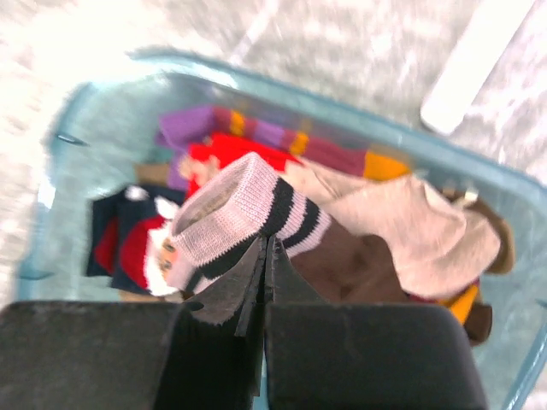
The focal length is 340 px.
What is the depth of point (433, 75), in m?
0.283
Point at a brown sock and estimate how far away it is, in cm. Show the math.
Location: (152, 174)
Edge pixels: (135, 175), (167, 175)
Span in the image = 167 - 135 = 32 px
Real span ~ 2.7 cm
Distance from the camera = focal length * real span / span in the image = 340 * 2.7 / 32 = 28.7 cm
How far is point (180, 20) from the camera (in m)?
0.279
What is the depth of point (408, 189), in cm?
24.3
